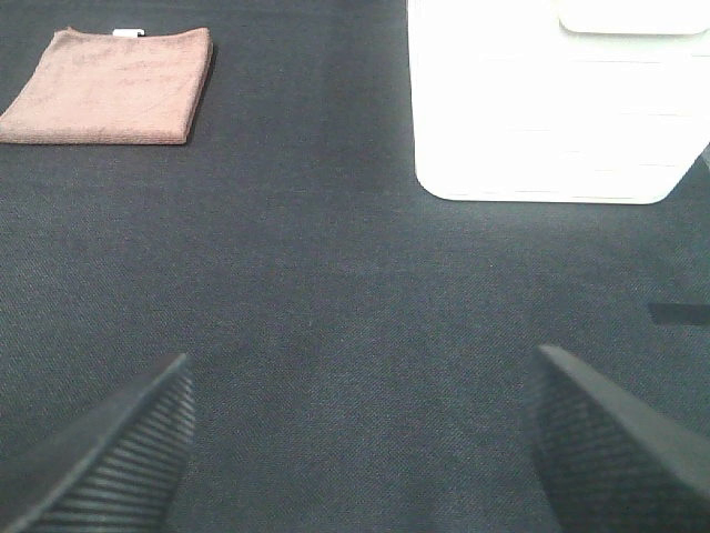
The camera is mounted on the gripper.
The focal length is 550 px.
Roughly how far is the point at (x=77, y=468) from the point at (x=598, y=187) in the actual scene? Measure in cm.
Straight line: 45.6 cm.
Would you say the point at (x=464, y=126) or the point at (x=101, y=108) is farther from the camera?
That's the point at (x=101, y=108).
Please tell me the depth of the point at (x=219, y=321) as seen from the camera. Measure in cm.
40.8 cm or so.
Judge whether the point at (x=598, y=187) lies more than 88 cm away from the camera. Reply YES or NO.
NO
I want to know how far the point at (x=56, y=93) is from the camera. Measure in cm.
The depth is 54.8 cm.
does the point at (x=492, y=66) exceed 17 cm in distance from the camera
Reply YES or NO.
YES
